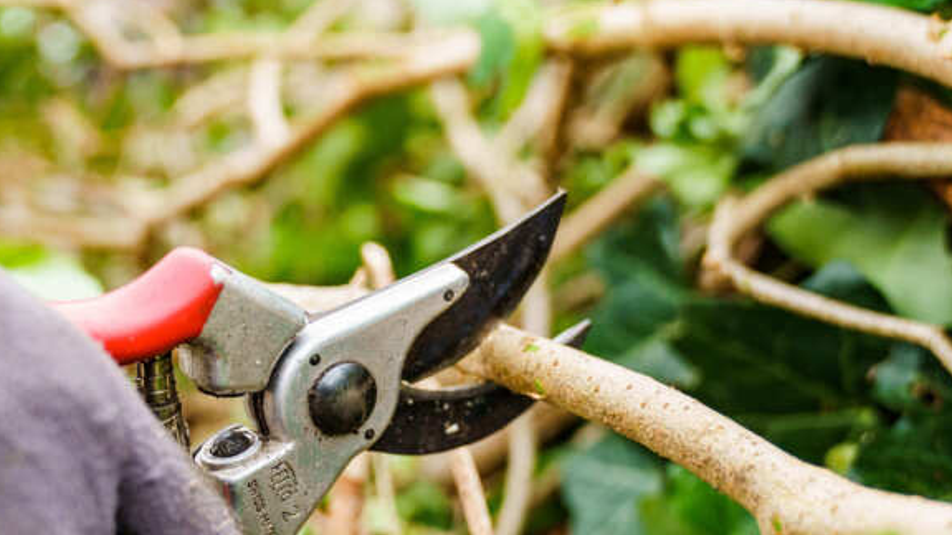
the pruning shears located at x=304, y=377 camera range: 30.7 cm
